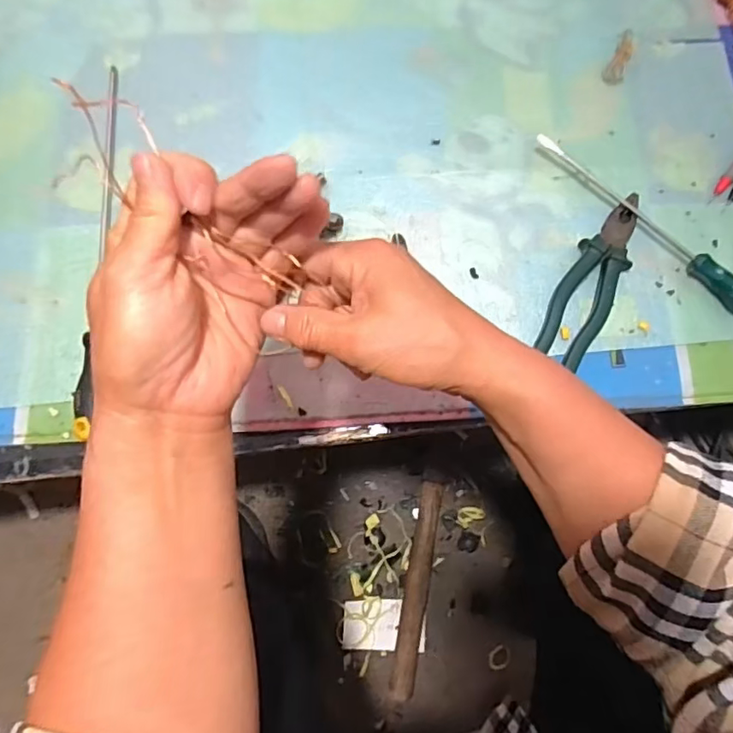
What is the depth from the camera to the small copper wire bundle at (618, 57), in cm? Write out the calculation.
Opposite edges: (632, 30), (605, 83)
Physical span parallel to the image plane ≈ 6.5 cm
Apparent span = √((632 − 605)² + (83 − 30)²) = 59 px
Focal length ≈ 550 px
Depth = focal length × physical span ÷ apparent span = 550 × 6.5 ÷ 59 = 60.6 cm
